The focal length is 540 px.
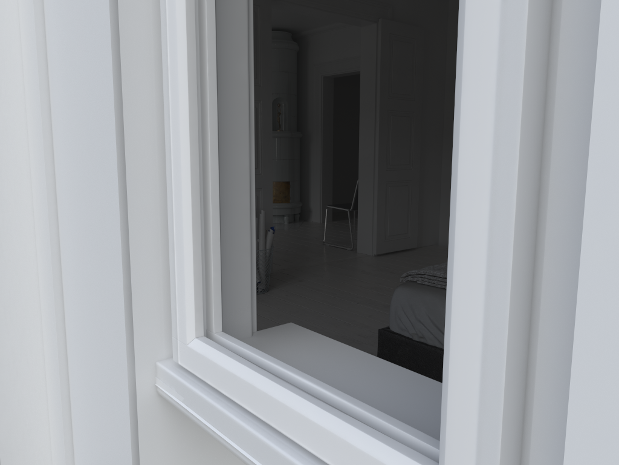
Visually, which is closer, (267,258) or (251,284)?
(251,284)

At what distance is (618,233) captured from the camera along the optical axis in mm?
260

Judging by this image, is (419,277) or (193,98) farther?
(419,277)

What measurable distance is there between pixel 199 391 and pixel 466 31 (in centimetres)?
49

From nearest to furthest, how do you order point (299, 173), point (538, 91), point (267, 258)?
point (538, 91) < point (267, 258) < point (299, 173)

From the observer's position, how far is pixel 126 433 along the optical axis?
4.18ft

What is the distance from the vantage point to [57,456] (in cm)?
171

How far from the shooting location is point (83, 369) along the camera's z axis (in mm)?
1495

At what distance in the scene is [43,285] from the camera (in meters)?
1.64

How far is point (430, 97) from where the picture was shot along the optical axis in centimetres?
590

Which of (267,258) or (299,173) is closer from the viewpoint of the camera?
(267,258)

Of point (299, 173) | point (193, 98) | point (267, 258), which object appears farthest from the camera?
point (299, 173)

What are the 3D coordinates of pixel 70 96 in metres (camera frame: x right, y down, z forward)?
(-0.60, -0.34, 1.36)

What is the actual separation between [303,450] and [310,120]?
7731mm

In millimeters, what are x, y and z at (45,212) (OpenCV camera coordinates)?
(-759, -53, 1542)

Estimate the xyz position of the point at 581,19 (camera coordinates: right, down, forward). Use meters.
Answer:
(0.15, -0.12, 0.30)

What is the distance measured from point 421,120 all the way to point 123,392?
16.5ft

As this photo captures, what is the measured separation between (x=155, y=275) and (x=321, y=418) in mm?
328

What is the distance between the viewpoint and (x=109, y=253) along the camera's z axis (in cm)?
125

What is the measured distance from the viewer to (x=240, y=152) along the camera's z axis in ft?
2.51

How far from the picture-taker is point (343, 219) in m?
8.48

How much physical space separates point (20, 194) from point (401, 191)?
447 centimetres

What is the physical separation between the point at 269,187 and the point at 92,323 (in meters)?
3.24
